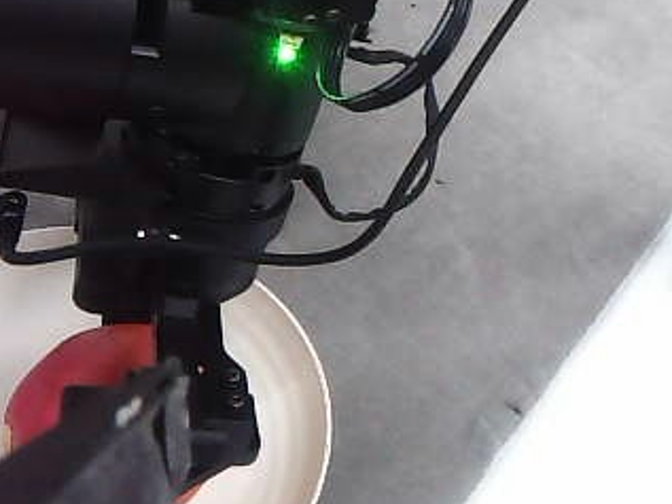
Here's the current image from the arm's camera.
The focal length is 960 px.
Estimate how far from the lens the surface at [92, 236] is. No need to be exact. 335mm
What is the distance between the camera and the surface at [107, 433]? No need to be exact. 109mm
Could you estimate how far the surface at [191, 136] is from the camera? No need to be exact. 303mm
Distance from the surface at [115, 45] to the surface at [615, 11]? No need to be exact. 605mm
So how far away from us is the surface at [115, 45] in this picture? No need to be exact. 271mm
